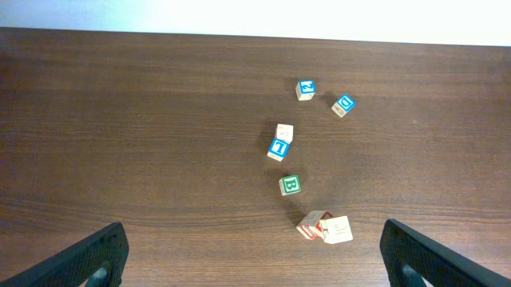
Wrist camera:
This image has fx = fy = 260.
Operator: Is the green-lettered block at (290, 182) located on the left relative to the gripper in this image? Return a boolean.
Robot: False
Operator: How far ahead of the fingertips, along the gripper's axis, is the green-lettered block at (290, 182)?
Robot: Around 32.3 cm forward.
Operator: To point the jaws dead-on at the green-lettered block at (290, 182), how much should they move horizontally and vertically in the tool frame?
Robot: It's 6.1 cm right and 19.8 cm down.
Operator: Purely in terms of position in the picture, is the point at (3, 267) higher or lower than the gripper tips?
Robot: The point at (3, 267) is lower in the picture.
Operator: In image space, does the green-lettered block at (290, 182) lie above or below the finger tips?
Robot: The green-lettered block at (290, 182) appears above the finger tips in the frame.
